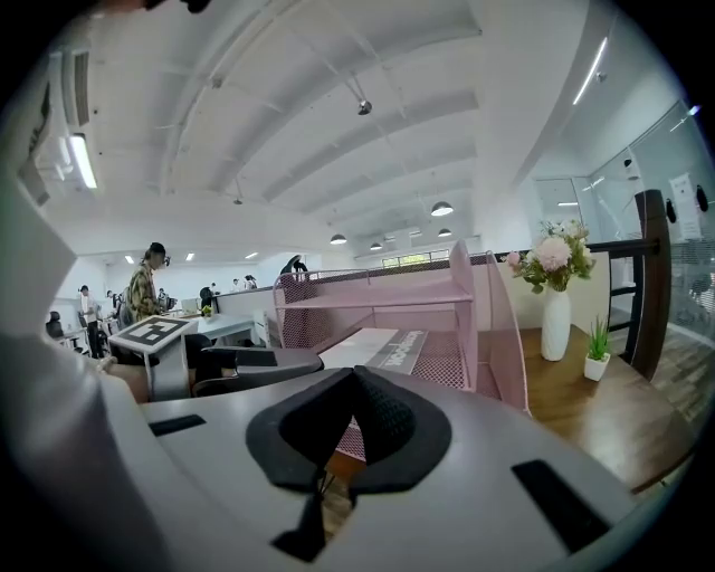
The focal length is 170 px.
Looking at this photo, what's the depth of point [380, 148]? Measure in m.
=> 2.928 m
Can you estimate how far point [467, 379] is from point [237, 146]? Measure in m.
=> 3.939 m
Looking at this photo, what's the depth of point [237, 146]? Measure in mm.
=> 2162 mm
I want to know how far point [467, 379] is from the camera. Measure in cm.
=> 12.5 cm
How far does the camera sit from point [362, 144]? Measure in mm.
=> 2762 mm
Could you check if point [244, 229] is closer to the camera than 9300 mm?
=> Yes
